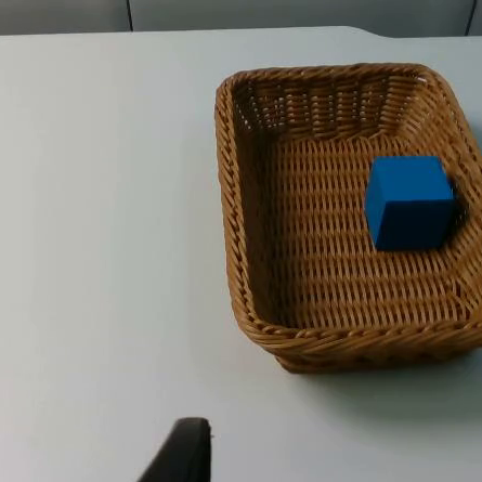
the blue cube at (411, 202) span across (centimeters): 7
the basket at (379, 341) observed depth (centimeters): 40
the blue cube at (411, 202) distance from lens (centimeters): 48
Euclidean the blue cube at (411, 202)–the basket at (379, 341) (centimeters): 13
